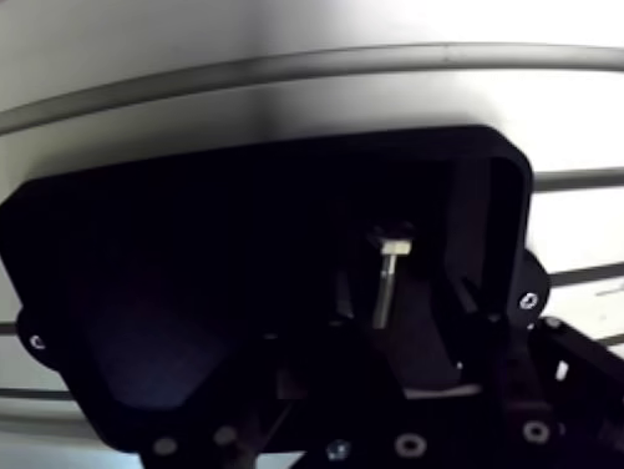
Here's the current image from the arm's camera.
Prompt: Looking at this photo, what's the depth of the black tray at (x=158, y=275)? Round it. Write numbers in words.
Response: seven inches

